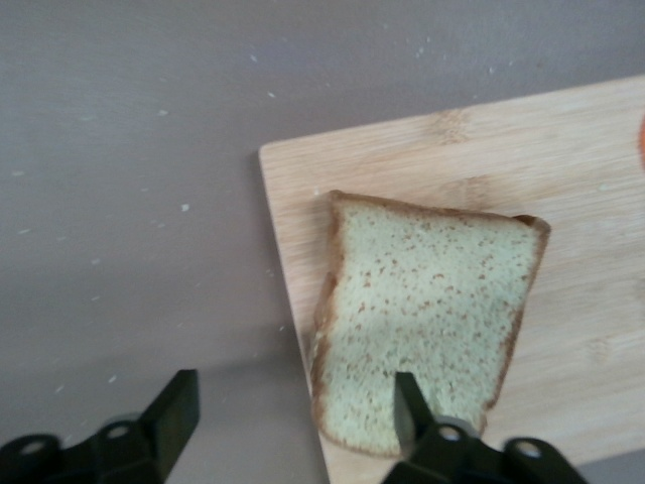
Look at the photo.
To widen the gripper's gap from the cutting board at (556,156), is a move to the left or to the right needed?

Left

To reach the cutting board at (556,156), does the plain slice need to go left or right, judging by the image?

Right

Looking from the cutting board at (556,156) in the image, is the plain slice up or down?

Down

